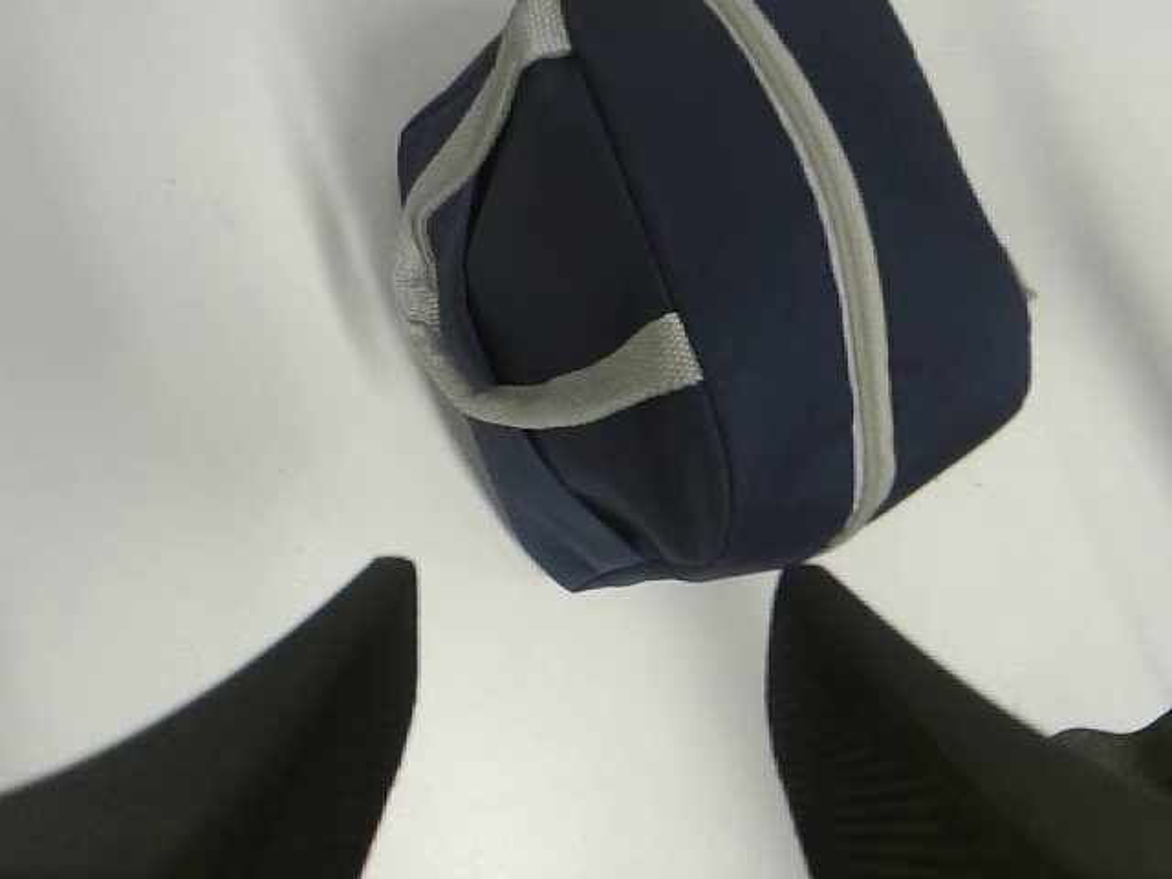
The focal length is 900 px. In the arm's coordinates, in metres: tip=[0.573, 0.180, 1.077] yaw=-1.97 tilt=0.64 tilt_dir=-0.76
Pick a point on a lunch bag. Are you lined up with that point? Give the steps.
Lunch bag: pixel (735, 273)
Going straight down, the gripper lands at: (424, 621)
Error right in the picture ≈ 0.063 m
Error up in the picture ≈ 0.095 m
Picture right, in the arm's axes = (cos(yaw), sin(yaw)) = (cos(-1.97), sin(-1.97)) = (-0.389, -0.921)
Picture up, in the arm's axes = (-sin(yaw), cos(yaw)) = (0.921, -0.389)
Move = error right * picture right + error up * picture up = 0.063 * (-0.389, -0.921) + 0.095 * (0.921, -0.389) = (0.063, -0.095) m
Target = tip + move = (0.573, 0.180) + (0.063, -0.095) = (0.636, 0.085) m
Distance to move = sqrt(0.063^2 + (-0.095)^2) = 0.114 m
Lined up (within 0.02 m)? 0.114 >= 0.02, so no
